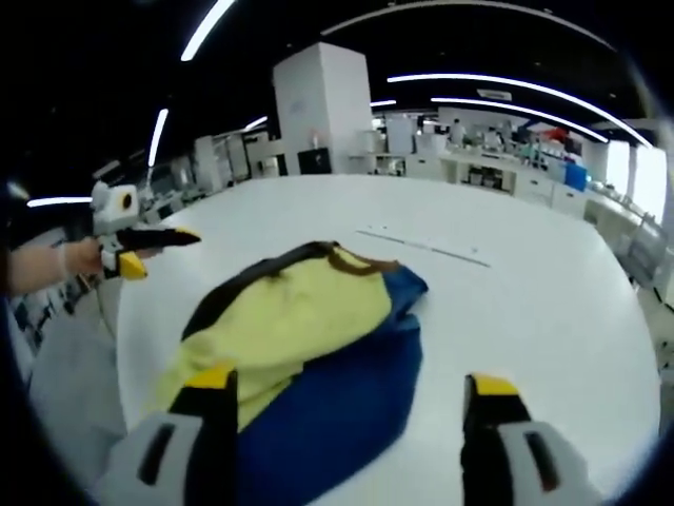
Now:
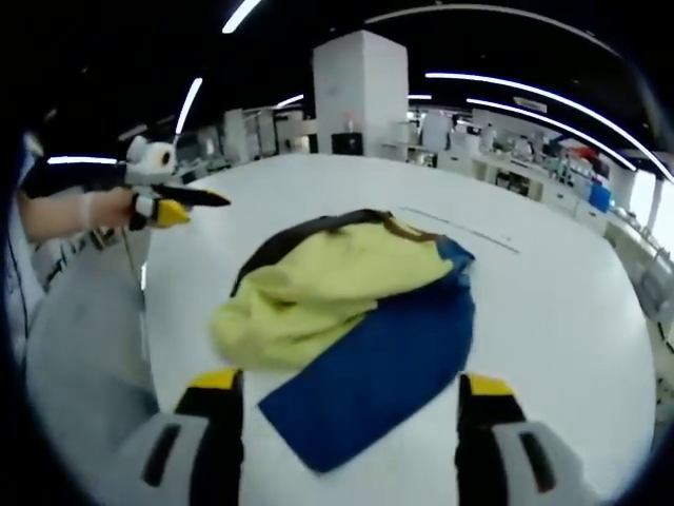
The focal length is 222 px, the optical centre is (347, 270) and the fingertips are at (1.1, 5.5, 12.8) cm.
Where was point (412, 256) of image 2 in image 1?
[353, 297]
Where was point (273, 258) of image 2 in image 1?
[209, 319]
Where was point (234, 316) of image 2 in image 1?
[171, 386]
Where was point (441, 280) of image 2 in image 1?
[379, 329]
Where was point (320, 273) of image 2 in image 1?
[249, 336]
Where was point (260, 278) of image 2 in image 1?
[191, 347]
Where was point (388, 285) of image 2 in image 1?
[320, 341]
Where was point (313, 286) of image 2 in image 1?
[238, 354]
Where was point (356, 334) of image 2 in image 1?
[283, 400]
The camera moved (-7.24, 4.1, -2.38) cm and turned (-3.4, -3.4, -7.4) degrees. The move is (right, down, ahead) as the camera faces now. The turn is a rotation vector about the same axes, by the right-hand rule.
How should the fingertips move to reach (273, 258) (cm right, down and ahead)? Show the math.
In image 1: (209, 319)
Lens distortion: too large to triangulate
Depth by eye ≈ 30.5 cm
Right of the camera ≈ -10.6 cm
Down from the camera ≈ -1.6 cm
Offset = (right, down, depth) − fingertips = (-10.6, -1.6, 30.5) − (1.1, 5.5, 12.8) = (-11.7, -7.1, 17.7) cm
If I closed now, would that point be between the fingertips? no
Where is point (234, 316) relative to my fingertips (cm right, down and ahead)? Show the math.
In image 1: (171, 386)
Lens distortion: too large to triangulate
Depth by eye ≈ 20.0 cm
Right of the camera ≈ -11.5 cm
Down from the camera ≈ 4.7 cm
Offset = (right, down, depth) − fingertips = (-11.5, 4.7, 20.0) − (1.1, 5.5, 12.8) = (-12.6, -0.8, 7.2) cm
If I closed now, would that point be between the fingertips? no
